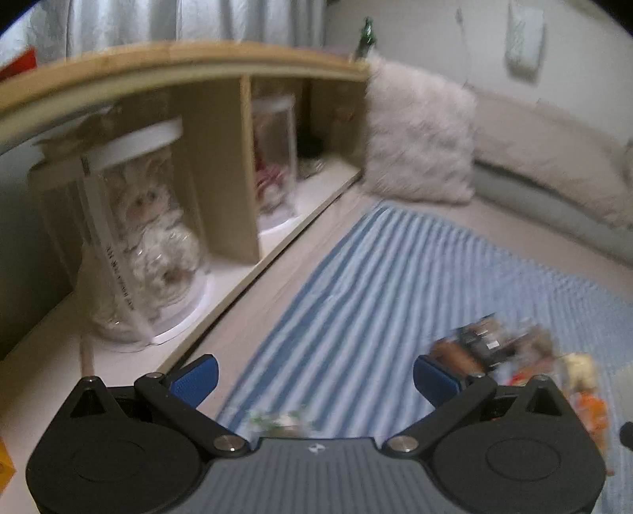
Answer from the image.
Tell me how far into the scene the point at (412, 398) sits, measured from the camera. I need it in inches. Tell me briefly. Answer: The distance from the camera to the point at (412, 398) is 11.2 in.
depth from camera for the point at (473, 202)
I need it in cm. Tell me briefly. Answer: Along the camera's viewing axis, the point at (473, 202) is 79.5 cm out.
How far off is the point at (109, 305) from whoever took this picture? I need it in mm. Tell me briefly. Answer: The range from the camera to the point at (109, 305) is 277 mm.
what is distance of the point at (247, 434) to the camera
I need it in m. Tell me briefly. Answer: The estimated depth of the point at (247, 434) from the camera is 0.227 m.
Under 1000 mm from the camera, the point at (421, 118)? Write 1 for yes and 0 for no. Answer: 1
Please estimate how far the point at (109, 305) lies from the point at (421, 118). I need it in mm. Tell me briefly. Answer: distance from the point at (109, 305) to the point at (421, 118) is roughly 723 mm
